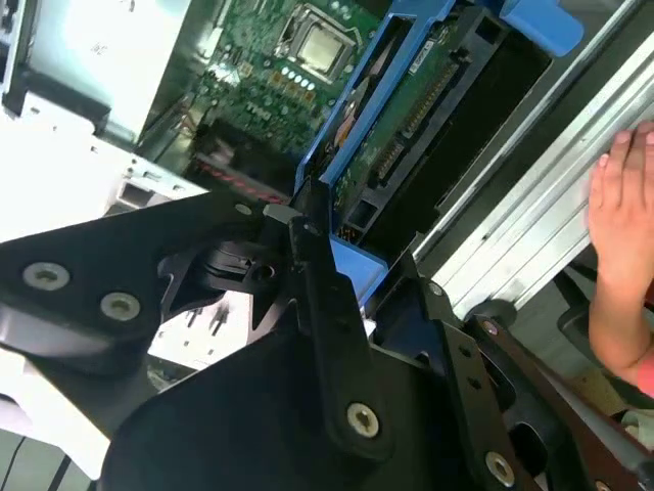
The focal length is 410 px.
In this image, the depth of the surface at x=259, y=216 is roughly 11.5 cm.
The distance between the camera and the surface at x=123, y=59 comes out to 26.3 cm.
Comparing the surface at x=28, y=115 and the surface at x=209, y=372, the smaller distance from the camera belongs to the surface at x=209, y=372.
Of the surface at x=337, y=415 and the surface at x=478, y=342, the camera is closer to the surface at x=337, y=415.
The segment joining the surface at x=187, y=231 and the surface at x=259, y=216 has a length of 2.5 cm.
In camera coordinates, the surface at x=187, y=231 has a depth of 9.4 cm.
